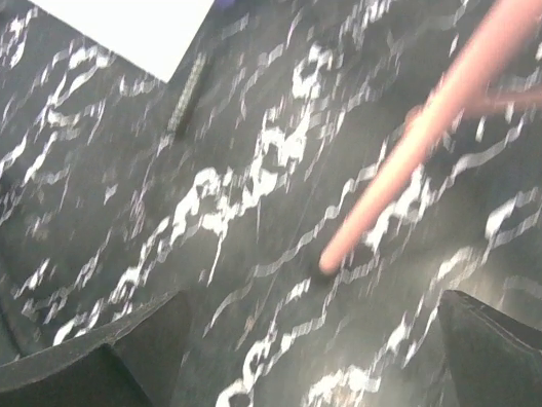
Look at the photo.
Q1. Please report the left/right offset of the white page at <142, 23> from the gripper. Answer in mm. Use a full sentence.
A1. Seen from the wrist camera, the white page at <142, 23> is offset from the fingertips by 150 mm to the left.

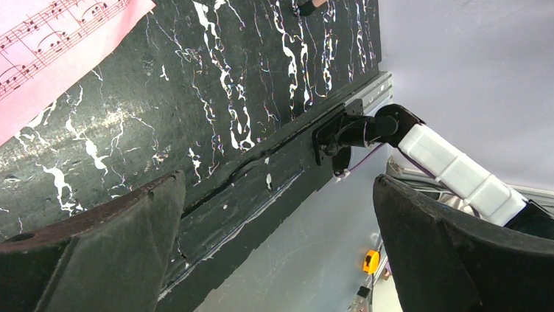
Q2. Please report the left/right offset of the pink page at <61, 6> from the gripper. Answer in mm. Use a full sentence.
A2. Seen from the wrist camera, the pink page at <61, 6> is offset from the fingertips by 158 mm to the left.

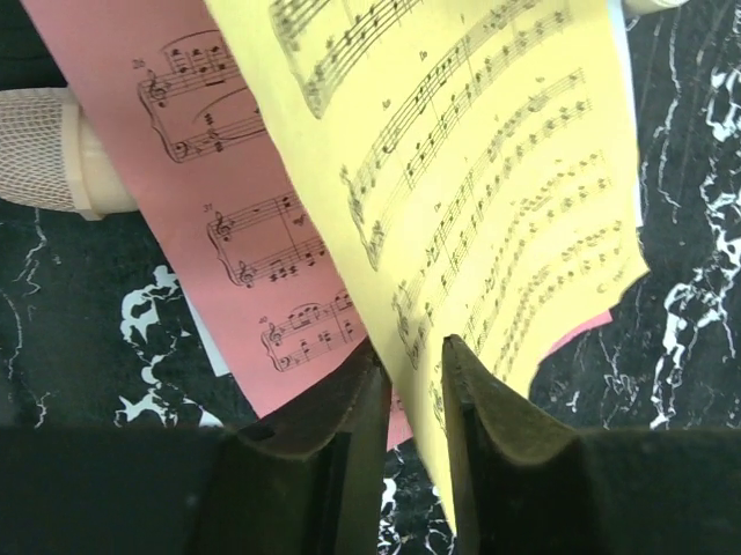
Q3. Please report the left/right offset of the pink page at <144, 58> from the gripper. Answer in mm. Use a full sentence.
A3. Seen from the wrist camera, the pink page at <144, 58> is offset from the fingertips by 90 mm to the left.

